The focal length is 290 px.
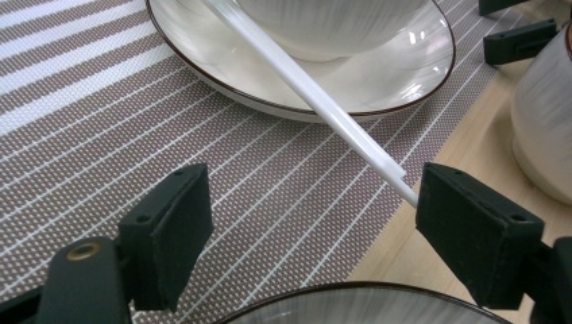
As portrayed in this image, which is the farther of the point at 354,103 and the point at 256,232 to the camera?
the point at 354,103

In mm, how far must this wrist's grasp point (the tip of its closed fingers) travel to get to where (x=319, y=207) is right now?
30

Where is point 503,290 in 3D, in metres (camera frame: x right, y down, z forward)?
(0.051, 0.030, 0.068)

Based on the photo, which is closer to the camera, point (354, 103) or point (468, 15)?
point (354, 103)

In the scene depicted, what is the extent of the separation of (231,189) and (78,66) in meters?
0.110

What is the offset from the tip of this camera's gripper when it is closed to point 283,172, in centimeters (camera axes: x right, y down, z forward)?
(-1.1, -0.2, 3.3)

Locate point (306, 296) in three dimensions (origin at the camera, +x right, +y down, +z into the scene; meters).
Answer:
(0.006, 0.037, 0.080)

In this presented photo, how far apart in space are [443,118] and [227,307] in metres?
0.168

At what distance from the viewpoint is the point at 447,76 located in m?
0.156

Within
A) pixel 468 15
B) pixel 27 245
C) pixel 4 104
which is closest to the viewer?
pixel 27 245

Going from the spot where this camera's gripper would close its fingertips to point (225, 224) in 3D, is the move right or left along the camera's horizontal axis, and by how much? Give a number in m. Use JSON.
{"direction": "left", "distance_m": 0.036}

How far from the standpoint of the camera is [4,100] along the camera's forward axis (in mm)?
139

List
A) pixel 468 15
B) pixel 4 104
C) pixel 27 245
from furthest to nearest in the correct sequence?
pixel 468 15 > pixel 4 104 > pixel 27 245

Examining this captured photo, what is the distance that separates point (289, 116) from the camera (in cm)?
13.5

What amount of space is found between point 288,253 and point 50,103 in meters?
0.136

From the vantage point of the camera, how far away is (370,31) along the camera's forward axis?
0.131m

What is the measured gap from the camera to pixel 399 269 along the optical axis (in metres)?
0.131

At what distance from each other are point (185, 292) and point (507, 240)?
0.344 feet

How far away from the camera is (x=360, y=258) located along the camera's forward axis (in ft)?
0.428

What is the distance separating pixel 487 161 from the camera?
0.175 m

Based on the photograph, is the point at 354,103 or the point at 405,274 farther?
the point at 354,103

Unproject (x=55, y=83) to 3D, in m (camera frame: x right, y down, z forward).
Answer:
(-0.118, -0.041, 0.149)

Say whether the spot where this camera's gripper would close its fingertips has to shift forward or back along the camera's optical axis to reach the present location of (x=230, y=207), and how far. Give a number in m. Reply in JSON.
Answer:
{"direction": "forward", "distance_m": 0.019}

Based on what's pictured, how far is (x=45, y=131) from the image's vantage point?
0.441ft

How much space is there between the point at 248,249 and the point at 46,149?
0.102 m

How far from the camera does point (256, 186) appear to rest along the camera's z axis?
13.9 cm

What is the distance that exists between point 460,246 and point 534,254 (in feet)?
0.053
